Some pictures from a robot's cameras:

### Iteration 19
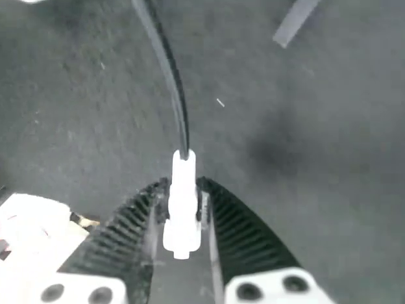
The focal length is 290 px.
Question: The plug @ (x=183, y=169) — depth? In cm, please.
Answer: 12.7

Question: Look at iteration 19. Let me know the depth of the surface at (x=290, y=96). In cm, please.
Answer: 13.6


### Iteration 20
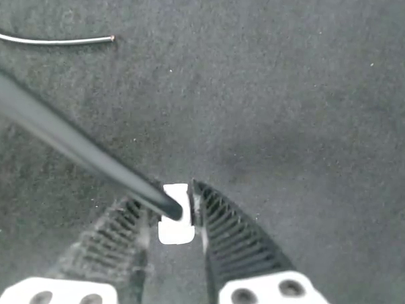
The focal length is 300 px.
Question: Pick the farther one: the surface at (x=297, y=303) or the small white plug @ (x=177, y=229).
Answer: small white plug @ (x=177, y=229)


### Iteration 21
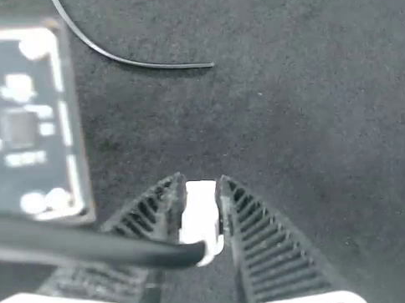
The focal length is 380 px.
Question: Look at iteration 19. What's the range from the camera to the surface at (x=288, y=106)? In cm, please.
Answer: 13.9

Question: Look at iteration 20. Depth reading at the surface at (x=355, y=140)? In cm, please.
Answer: 18.4


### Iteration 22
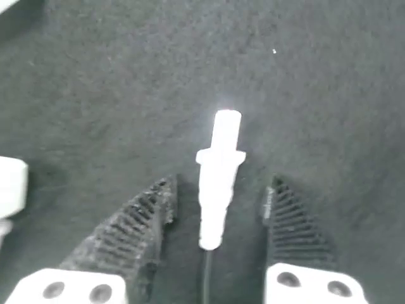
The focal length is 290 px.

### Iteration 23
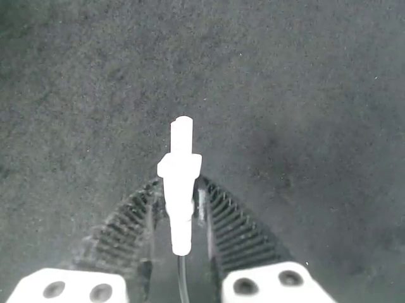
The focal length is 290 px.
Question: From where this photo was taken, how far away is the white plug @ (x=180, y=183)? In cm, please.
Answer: 11.9

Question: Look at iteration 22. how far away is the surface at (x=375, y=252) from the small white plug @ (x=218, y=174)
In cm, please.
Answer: 8.3

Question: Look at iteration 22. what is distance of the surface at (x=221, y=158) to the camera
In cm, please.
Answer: 11.0

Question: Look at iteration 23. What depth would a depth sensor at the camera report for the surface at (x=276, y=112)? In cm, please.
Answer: 22.5

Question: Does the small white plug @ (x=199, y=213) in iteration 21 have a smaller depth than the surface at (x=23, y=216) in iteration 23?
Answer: Yes

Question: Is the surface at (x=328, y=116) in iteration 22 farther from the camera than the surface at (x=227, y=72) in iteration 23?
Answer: No

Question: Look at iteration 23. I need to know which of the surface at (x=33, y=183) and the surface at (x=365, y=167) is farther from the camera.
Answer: surface at (x=365, y=167)

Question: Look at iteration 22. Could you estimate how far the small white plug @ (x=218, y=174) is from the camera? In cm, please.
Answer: 11.2

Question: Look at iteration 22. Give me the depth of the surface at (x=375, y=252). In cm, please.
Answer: 12.9

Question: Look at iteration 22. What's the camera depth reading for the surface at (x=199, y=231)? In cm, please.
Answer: 12.3

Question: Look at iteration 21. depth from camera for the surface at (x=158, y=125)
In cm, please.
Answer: 22.0

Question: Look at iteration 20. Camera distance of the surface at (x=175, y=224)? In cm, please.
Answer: 11.9

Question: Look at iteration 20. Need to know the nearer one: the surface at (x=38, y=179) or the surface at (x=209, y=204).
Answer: surface at (x=209, y=204)

